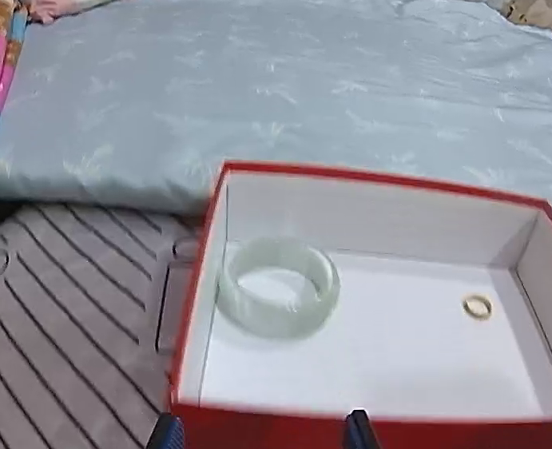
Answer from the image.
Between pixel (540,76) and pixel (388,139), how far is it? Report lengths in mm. Somewhere around 499 millimeters.
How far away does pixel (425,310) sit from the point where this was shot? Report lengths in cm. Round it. It's roughly 30 centimeters from the lens.
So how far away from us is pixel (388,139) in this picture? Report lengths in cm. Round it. 42 centimeters from the camera.
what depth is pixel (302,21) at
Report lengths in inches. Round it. Roughly 30 inches.
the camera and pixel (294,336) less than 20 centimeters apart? no
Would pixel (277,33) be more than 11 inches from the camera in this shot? yes
